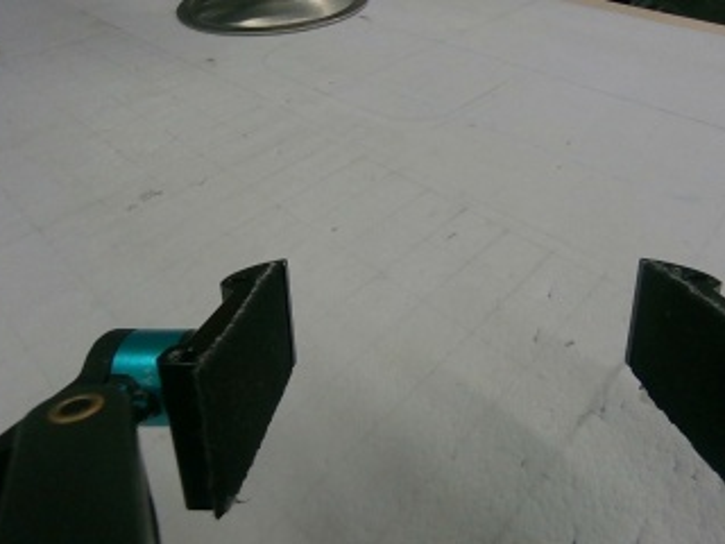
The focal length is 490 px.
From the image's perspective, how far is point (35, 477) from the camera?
0.05 metres

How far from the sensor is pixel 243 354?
0.258 feet

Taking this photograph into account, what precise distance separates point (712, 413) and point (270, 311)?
0.07 metres

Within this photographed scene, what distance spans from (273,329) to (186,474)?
0.094 ft

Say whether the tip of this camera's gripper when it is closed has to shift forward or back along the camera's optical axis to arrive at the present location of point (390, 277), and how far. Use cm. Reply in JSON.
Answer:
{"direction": "forward", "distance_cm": 5.6}

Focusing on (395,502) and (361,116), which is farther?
(361,116)

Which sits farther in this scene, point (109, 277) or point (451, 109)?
point (451, 109)

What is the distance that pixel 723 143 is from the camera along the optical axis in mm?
208

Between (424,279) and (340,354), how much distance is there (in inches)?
1.56

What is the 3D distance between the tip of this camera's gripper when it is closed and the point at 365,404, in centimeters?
4.1

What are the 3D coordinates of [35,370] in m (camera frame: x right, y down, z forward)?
(-0.095, 0.029, 0.153)

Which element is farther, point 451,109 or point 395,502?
point 451,109

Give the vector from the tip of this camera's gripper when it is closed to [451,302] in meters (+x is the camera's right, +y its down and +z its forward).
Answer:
(0.009, 0.003, 0.045)

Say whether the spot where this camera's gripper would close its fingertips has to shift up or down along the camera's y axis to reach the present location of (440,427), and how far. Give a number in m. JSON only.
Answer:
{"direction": "down", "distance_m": 0.034}

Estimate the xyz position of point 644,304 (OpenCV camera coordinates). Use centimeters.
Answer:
(5.6, 0.6, 9.2)

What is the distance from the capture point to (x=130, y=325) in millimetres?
162

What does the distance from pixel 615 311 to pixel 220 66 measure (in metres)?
0.27

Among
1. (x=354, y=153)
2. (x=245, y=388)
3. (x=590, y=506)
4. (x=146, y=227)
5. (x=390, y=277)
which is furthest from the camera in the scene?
(x=354, y=153)

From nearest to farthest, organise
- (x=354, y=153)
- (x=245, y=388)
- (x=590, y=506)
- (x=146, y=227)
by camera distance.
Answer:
(x=245, y=388) → (x=590, y=506) → (x=146, y=227) → (x=354, y=153)

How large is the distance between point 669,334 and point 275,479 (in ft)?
0.30

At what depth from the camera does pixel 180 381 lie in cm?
6.8

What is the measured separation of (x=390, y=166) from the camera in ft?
0.71

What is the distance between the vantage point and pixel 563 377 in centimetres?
13.2

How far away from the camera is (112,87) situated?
0.983 feet

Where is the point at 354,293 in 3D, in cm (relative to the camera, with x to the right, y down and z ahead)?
(-0.2, 0.7, 16.3)

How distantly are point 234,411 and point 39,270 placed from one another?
148 millimetres

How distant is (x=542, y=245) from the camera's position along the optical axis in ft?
0.56
